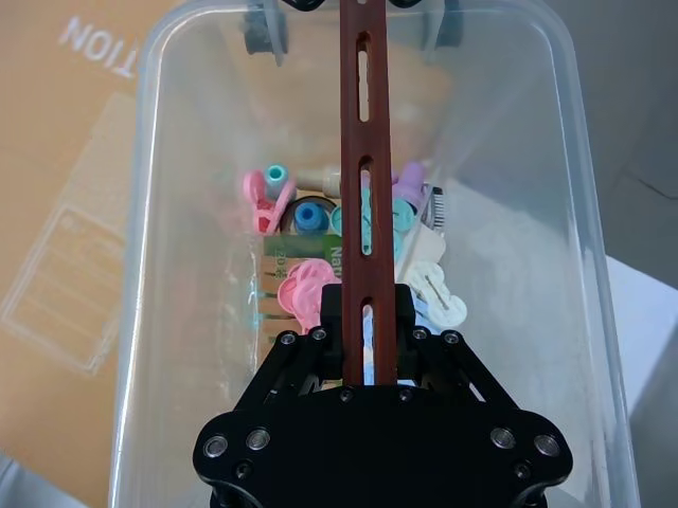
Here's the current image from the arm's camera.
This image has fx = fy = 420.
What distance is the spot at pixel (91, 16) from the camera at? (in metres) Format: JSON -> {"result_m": 0.532}
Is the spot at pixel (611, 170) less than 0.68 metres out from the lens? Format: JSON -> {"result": true}
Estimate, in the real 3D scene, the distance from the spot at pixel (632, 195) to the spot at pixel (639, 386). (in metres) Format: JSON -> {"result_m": 0.206}
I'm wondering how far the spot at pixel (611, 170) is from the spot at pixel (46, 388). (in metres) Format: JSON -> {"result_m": 0.709}
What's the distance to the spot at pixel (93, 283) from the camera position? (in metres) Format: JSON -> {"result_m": 0.508}
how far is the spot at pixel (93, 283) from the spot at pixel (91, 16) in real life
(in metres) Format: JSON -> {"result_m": 0.344}
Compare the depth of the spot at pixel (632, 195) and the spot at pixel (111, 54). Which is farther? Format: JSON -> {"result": "spot at pixel (111, 54)"}
